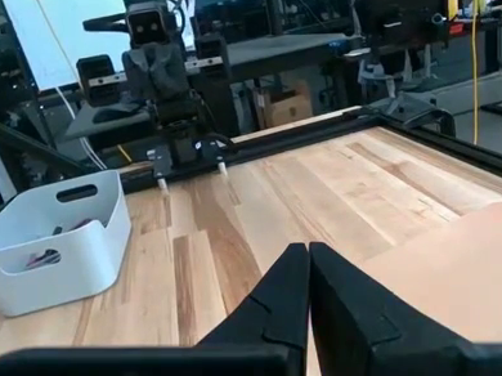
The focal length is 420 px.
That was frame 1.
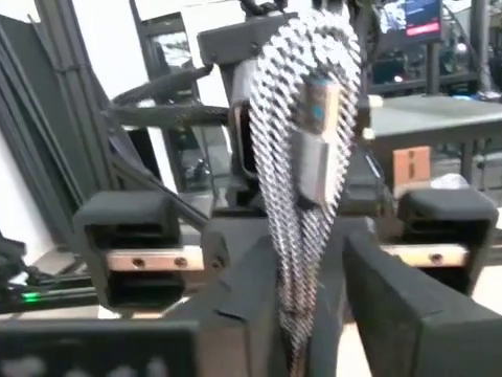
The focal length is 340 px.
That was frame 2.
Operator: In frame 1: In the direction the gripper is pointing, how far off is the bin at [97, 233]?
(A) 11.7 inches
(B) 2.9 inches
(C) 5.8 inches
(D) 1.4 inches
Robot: A
